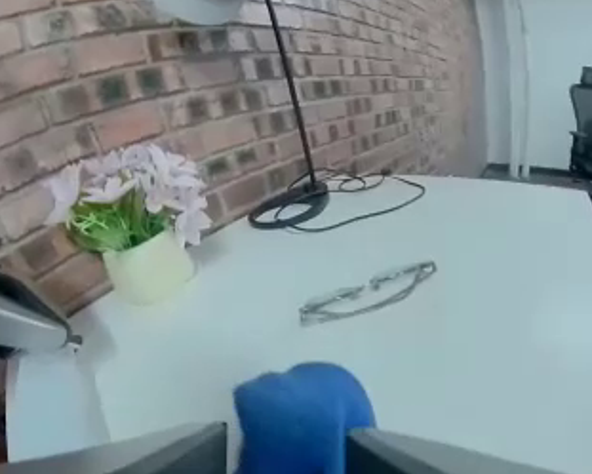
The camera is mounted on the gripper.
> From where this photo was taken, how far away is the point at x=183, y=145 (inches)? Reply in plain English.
The z-distance from the camera to the point at x=183, y=145 is 19.2 inches.
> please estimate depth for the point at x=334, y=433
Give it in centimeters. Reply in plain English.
From the viewpoint of this photo, the point at x=334, y=433 is 7.0 centimeters away.
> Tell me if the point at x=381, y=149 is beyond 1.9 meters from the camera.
No
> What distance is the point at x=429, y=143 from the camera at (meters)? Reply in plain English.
The point at x=429, y=143 appears at a camera distance of 1.434 meters.
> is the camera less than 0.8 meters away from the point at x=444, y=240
Yes
